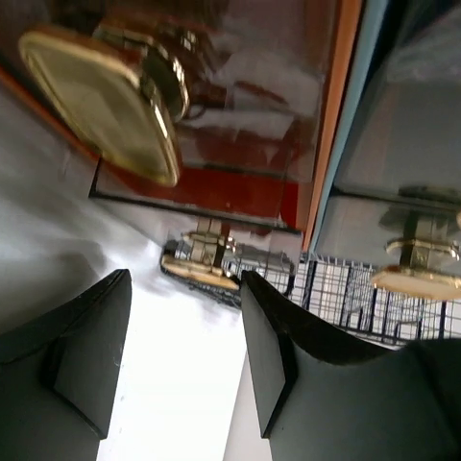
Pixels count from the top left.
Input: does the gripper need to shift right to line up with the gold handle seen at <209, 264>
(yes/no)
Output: Yes
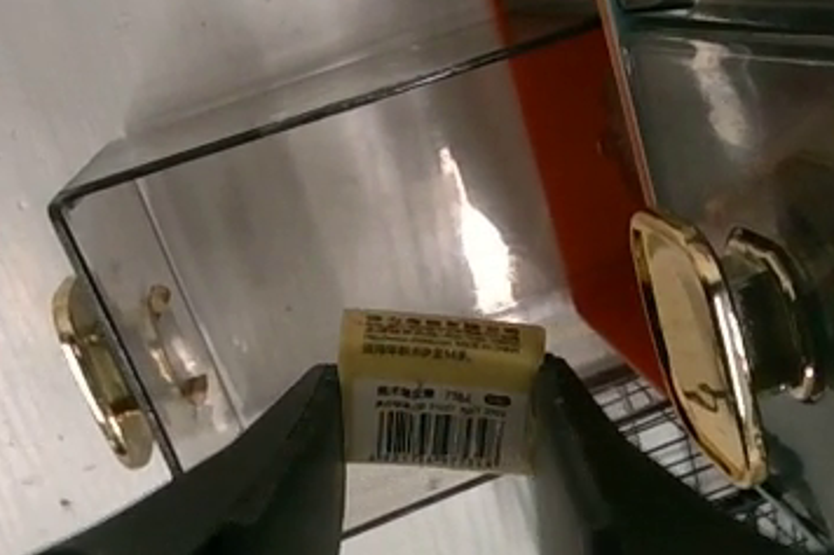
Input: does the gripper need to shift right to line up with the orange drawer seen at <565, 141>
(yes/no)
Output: Yes
